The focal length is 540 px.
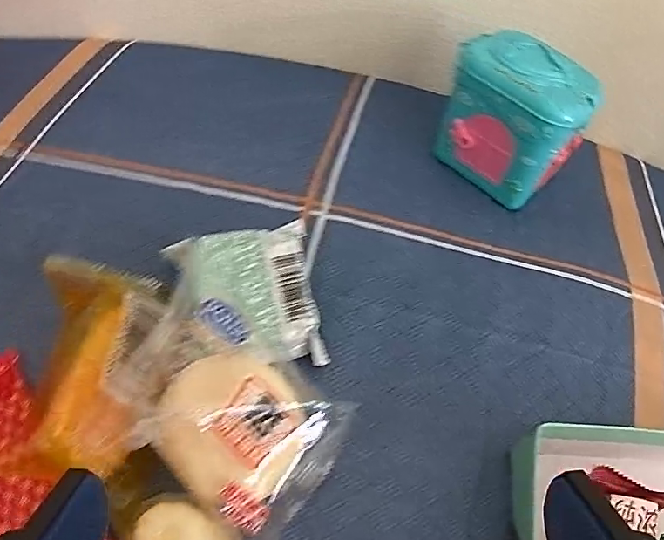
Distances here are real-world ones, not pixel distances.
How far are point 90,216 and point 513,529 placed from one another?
0.266 meters

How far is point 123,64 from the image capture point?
373 mm

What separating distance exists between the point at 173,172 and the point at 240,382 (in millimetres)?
174

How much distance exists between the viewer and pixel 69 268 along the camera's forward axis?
21.2cm

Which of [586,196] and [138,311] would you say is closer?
[138,311]

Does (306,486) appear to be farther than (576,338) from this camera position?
No

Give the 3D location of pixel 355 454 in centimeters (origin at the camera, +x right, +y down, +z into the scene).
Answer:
(1.0, 7.8, 21.8)

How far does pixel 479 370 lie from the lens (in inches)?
9.77

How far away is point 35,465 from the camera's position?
17.3 centimetres

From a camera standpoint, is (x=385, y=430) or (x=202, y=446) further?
(x=385, y=430)

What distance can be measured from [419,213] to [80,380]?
0.673 feet

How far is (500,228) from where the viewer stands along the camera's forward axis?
0.312 metres

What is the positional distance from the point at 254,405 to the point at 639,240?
0.948 ft

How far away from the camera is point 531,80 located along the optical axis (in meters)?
0.270

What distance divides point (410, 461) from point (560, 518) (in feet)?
0.428

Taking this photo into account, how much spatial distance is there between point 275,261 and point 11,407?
5.41 inches

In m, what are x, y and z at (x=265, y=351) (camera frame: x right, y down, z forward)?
(-0.023, 0.028, 0.183)

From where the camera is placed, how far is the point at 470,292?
10.86 inches

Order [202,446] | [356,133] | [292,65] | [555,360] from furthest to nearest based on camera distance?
[292,65], [356,133], [555,360], [202,446]

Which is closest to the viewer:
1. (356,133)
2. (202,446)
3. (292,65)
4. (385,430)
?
(202,446)

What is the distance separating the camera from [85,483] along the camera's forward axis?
8.9 cm

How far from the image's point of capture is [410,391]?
23.8cm

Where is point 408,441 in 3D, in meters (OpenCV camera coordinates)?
(0.034, 0.075, 0.224)
